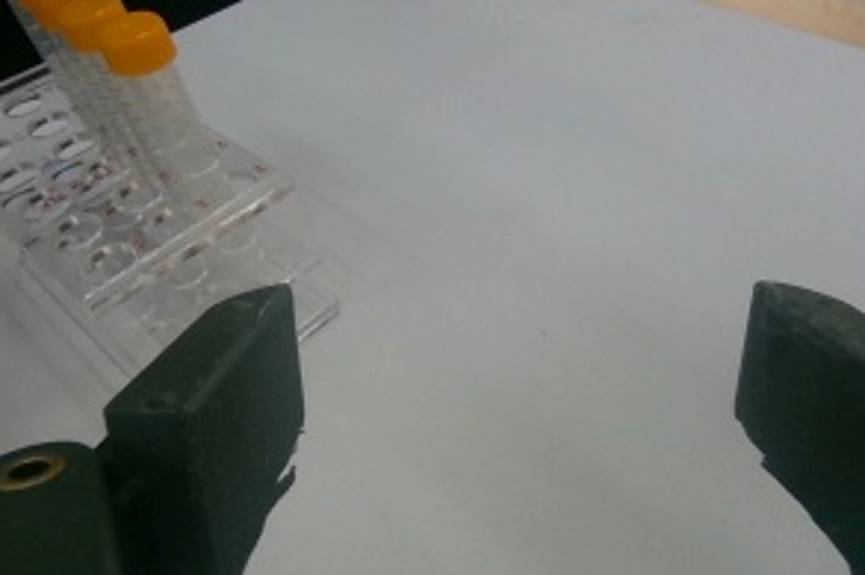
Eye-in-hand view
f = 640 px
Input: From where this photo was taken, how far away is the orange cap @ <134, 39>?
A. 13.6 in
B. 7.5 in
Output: B
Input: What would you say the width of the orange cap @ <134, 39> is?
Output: 0.8 in.
